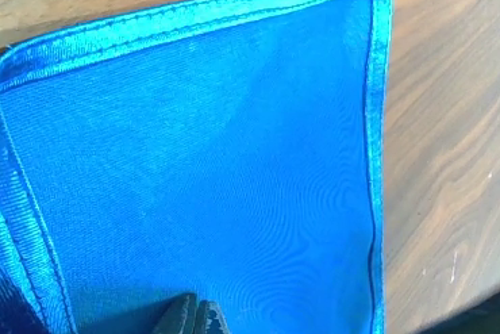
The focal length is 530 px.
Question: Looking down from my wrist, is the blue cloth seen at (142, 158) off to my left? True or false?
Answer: True.

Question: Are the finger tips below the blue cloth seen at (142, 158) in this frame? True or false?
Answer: True.

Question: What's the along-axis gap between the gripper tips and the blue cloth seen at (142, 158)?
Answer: About 2.0 cm.

